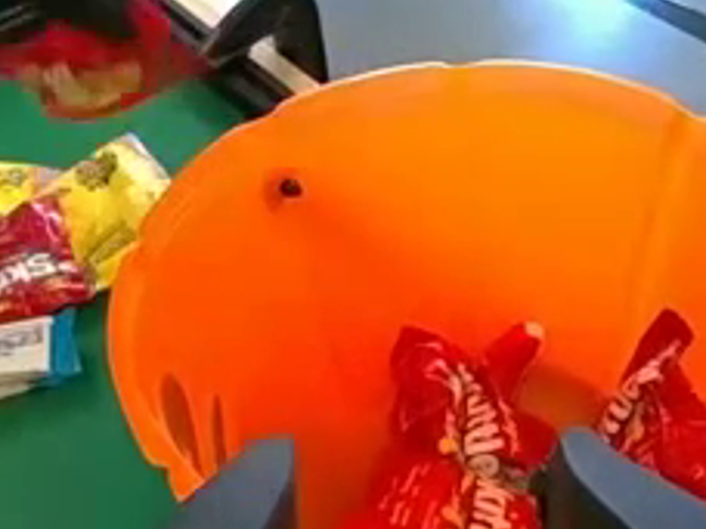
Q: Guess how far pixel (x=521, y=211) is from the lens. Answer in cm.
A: About 33.5 cm from the camera.
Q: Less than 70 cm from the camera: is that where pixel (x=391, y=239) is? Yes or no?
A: yes
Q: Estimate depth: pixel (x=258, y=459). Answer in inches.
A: Looks like 3.7 in.
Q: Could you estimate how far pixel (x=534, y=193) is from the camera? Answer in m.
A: It's roughly 0.327 m from the lens.
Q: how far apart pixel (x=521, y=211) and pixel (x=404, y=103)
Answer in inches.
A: Somewhere around 2.3 in.
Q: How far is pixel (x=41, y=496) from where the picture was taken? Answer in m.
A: Around 0.371 m.
